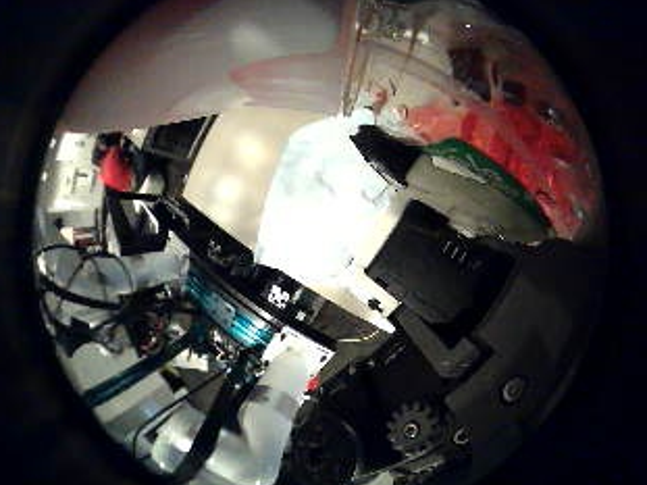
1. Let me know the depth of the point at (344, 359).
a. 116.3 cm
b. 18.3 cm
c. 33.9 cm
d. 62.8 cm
a
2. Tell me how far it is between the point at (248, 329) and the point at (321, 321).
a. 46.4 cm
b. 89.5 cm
b
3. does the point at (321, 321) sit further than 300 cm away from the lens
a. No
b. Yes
a
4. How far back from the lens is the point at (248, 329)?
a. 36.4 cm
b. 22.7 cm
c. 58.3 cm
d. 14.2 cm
a
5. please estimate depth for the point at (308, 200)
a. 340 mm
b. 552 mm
a
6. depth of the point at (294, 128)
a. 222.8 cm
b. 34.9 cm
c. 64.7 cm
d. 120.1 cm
b
